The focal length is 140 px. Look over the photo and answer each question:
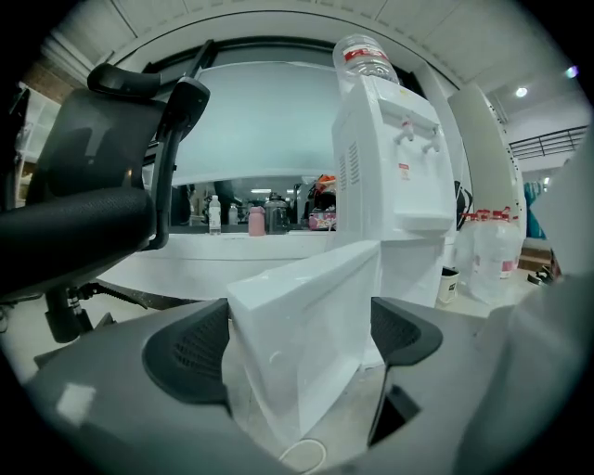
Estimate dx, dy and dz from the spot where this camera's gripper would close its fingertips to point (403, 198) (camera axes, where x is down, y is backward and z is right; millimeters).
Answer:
(-139, -171, 240)

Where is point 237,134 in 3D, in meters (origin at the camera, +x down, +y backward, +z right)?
(-0.706, -0.829, -0.434)

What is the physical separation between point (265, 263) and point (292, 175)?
2.053 ft

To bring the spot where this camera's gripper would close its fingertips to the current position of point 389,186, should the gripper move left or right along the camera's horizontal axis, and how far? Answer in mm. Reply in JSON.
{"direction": "right", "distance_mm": 178}

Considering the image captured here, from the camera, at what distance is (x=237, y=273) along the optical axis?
0.550 m

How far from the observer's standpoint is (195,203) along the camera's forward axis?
897mm

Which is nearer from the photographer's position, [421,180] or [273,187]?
[421,180]

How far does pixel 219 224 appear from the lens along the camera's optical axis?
2.352 ft

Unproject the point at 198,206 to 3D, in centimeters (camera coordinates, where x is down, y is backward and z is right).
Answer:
(-20.5, -90.3, -74.3)

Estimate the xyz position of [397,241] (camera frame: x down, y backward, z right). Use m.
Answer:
(0.017, -0.265, 0.214)

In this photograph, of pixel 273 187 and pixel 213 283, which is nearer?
pixel 213 283

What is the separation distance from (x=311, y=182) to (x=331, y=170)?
0.175 meters

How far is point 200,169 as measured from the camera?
2.677ft

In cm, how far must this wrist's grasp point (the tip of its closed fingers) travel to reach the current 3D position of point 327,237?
49.2

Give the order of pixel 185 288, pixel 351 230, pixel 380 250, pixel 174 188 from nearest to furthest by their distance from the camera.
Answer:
1. pixel 380 250
2. pixel 351 230
3. pixel 185 288
4. pixel 174 188

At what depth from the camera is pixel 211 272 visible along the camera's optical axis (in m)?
0.535

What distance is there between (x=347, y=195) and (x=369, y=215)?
5.75 inches

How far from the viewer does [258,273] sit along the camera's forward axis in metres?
0.560

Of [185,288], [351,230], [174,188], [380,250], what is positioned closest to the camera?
[380,250]

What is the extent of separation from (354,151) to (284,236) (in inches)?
15.47

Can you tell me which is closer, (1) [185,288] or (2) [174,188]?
(1) [185,288]

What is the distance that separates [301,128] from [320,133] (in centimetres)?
14.8

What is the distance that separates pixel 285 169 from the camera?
2.931 feet

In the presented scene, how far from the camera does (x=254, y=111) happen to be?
2.708ft

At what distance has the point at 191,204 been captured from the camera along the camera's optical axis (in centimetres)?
89.2

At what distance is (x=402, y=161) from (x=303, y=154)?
76.3 cm

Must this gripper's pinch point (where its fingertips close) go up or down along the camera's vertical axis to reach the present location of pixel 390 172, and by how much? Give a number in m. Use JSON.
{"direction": "up", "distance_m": 0.183}
